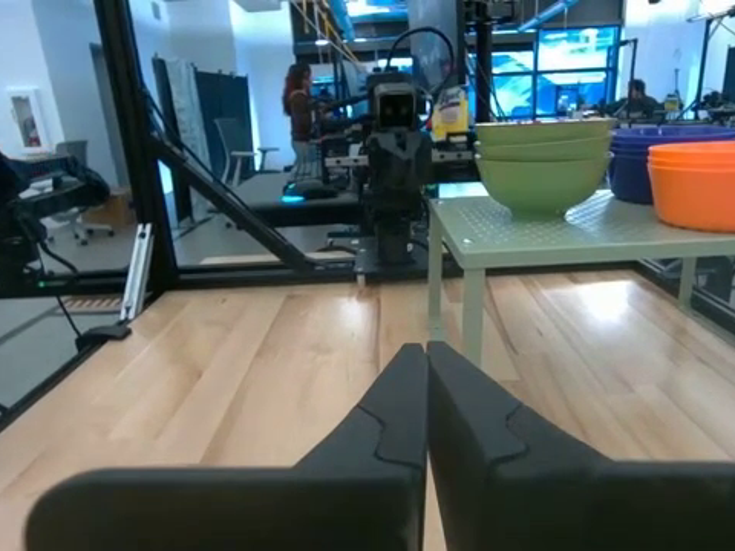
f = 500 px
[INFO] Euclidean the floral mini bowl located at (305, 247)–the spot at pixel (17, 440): no floral mini bowl visible
